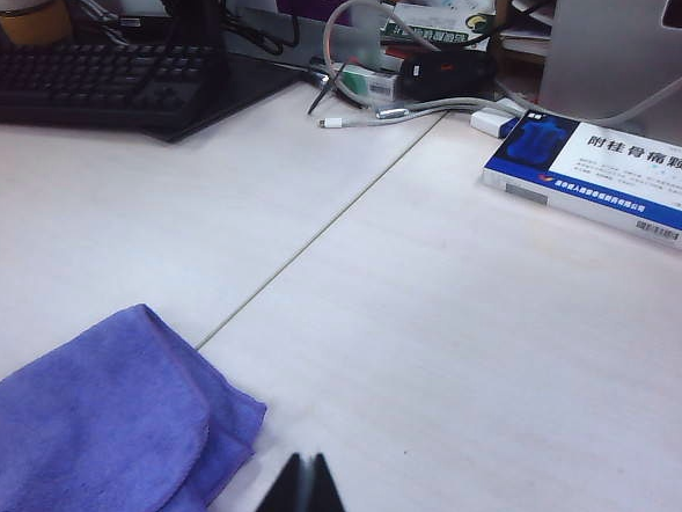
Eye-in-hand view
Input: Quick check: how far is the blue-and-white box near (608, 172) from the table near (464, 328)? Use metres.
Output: about 0.209 metres
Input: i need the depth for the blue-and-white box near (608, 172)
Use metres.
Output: about 0.456 metres
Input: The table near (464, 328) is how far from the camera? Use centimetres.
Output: about 37.4 centimetres
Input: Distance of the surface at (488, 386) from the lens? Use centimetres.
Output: about 33.7 centimetres
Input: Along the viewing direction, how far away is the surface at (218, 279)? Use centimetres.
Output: about 42.6 centimetres
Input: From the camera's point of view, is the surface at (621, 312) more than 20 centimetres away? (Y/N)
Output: Y
